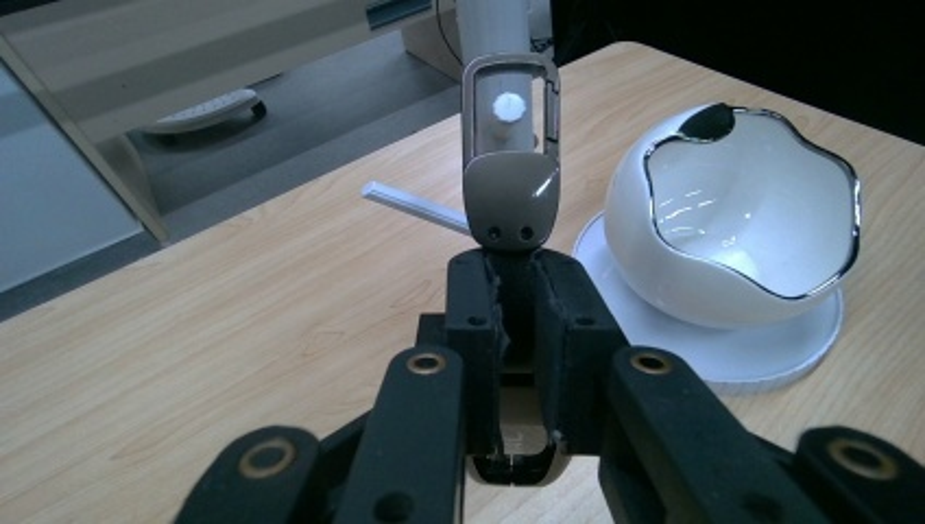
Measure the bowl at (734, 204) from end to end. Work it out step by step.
Physical size ≈ 13.6 cm
Edge pixels: (605, 216), (858, 216)
Size in the image = 858 - 605 = 253 px
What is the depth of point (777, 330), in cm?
28.5
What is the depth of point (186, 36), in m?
1.157
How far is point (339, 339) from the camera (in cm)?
33.2
